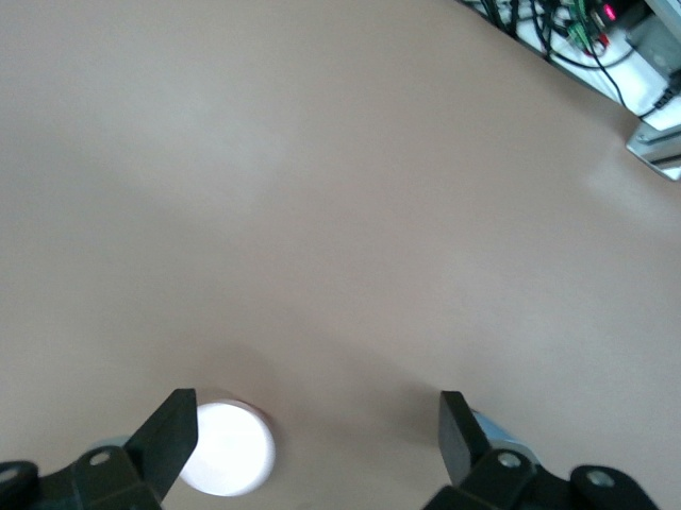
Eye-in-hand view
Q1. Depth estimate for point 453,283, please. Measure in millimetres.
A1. ~545 millimetres.

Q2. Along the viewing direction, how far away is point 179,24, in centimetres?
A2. ~53.1 centimetres.

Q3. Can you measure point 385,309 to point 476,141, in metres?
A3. ~0.250 metres.

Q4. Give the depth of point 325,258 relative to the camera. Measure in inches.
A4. ~21.4 inches.

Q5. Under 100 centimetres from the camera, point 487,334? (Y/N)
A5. Y.

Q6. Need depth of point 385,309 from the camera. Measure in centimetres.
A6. ~54.6 centimetres.

